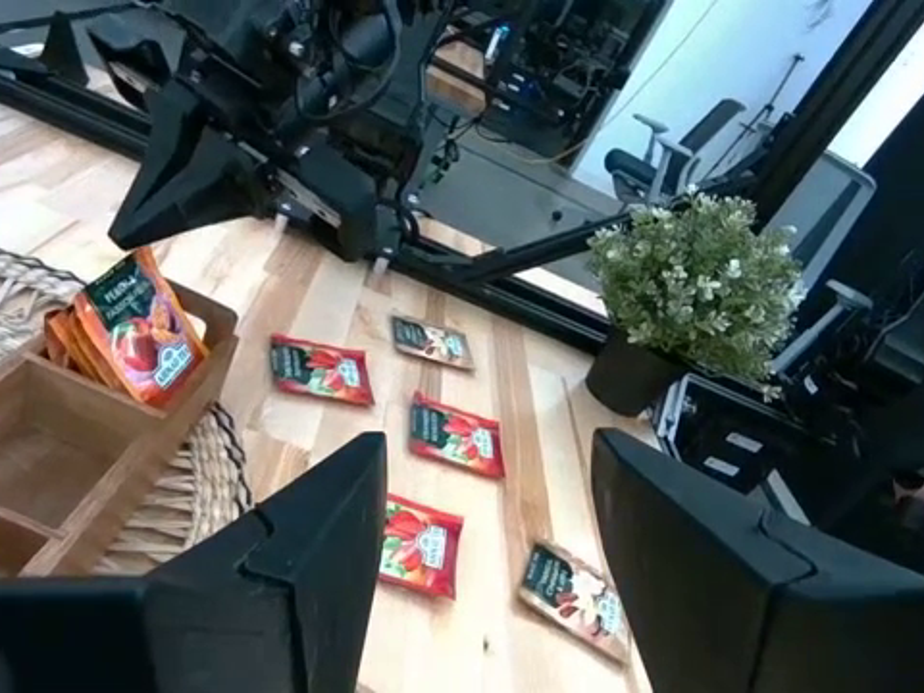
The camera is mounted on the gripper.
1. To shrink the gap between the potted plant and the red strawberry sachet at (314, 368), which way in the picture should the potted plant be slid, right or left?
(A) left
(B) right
A
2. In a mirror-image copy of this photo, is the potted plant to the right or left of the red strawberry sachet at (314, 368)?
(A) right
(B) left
B
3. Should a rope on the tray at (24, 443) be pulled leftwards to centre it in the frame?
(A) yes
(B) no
B
